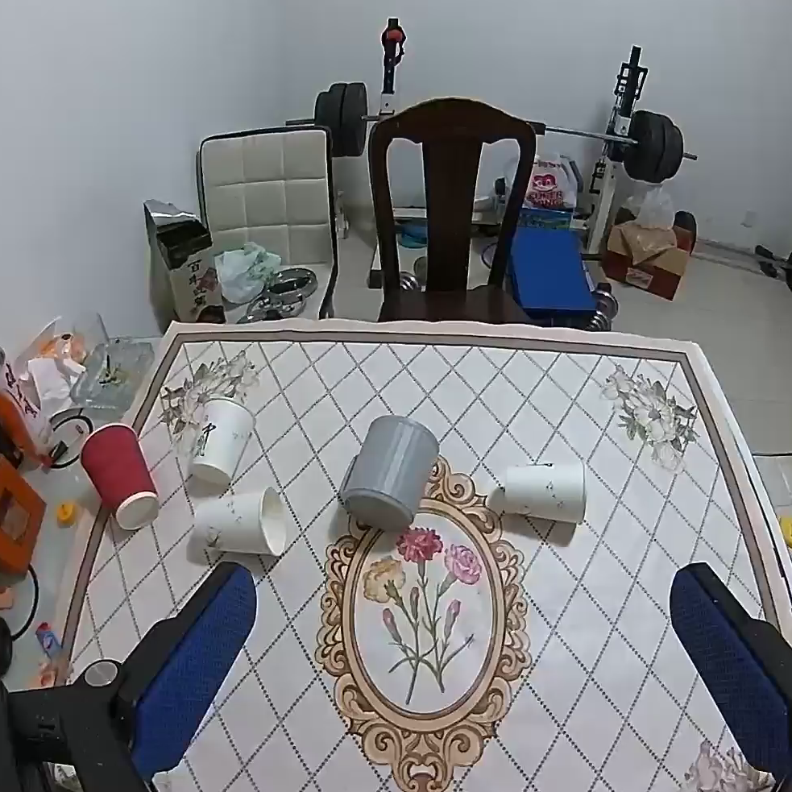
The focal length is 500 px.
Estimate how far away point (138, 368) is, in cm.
65.1
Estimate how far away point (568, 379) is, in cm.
70.6
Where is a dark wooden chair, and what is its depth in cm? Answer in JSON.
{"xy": [451, 198], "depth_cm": 118.4}
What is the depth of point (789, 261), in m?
2.392
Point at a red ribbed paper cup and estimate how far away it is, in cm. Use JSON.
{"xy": [119, 475], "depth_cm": 46.8}
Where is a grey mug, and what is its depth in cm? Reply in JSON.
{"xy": [390, 471], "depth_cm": 49.3}
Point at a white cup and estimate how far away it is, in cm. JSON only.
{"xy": [242, 521], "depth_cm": 45.6}
